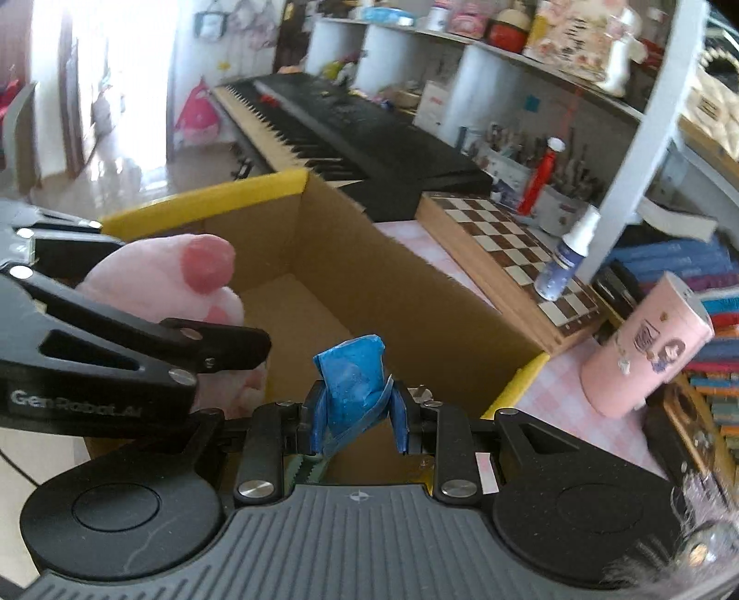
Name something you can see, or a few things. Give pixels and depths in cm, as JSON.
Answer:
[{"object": "pink checked cloth", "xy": [545, 393], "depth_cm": 31.5}]

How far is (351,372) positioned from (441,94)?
2.509 feet

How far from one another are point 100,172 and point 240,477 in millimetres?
2733

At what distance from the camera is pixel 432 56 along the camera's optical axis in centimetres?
86.3

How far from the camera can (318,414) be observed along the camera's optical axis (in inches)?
4.22

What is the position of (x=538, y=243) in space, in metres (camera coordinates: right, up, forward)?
(0.270, 0.094, 0.457)

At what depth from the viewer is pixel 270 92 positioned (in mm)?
845

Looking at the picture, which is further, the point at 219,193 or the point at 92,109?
the point at 92,109

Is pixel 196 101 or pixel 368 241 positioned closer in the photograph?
pixel 368 241

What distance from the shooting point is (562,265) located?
1.053ft

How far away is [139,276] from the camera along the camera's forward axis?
0.11 m

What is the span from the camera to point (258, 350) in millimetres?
141

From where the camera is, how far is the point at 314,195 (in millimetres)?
280

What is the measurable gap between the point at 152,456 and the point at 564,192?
0.70 m

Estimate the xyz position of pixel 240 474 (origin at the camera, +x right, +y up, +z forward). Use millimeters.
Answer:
(-23, -34, 61)

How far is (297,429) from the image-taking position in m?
0.09

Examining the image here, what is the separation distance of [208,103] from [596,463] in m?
2.52

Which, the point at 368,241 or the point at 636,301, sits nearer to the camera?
the point at 368,241
